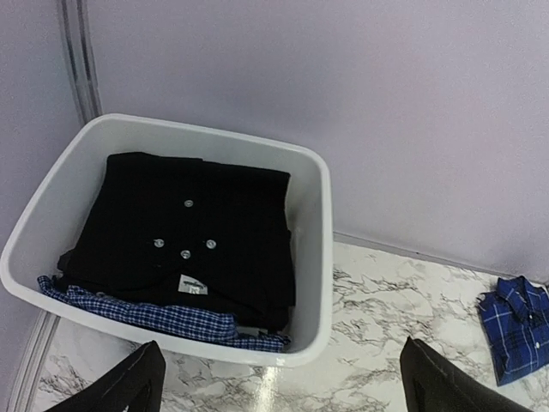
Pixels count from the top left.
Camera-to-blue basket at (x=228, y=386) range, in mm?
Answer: Not visible
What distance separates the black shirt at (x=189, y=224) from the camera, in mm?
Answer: 356 millimetres
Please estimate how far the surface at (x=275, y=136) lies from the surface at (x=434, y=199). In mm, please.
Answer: 278 millimetres
